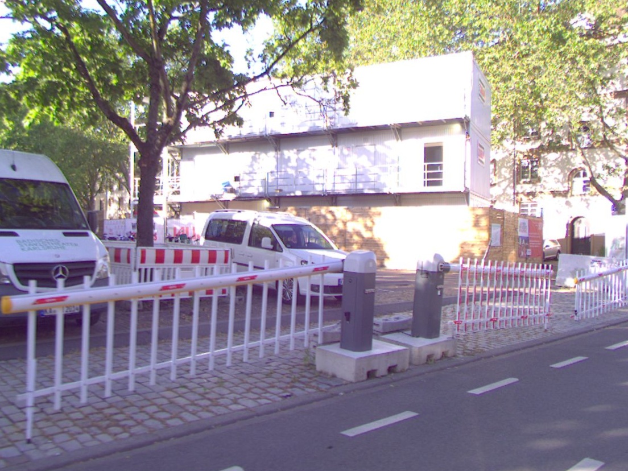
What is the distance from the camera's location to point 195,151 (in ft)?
97.6

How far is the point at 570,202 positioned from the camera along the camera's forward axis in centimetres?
4226

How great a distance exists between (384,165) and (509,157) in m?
23.3

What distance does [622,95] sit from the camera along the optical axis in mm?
40032

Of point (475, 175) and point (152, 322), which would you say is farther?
point (475, 175)

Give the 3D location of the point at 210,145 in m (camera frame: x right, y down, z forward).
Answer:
(-5.49, -4.54, 29.34)

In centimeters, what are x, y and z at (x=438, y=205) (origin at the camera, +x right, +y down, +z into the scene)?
(490, -117, 2305)

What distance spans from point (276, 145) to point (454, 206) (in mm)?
9332

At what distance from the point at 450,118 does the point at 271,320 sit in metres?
17.2

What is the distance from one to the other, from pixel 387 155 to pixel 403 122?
150 cm

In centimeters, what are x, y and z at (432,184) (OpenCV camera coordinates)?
(471, -198, 2351)

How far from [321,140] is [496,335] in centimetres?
1849

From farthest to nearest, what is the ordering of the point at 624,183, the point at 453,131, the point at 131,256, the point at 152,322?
the point at 624,183, the point at 453,131, the point at 131,256, the point at 152,322

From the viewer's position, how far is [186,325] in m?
8.56

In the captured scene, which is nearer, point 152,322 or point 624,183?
point 152,322

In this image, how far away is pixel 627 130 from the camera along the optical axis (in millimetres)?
39790

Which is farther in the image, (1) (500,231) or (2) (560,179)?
(2) (560,179)

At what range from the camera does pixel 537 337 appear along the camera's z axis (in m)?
9.51

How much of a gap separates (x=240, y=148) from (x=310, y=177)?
4.19 m

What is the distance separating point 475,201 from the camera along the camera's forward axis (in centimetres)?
2493

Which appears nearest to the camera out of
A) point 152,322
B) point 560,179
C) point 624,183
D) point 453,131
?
point 152,322

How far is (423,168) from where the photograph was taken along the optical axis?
81.3 feet

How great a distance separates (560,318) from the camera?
11475 mm
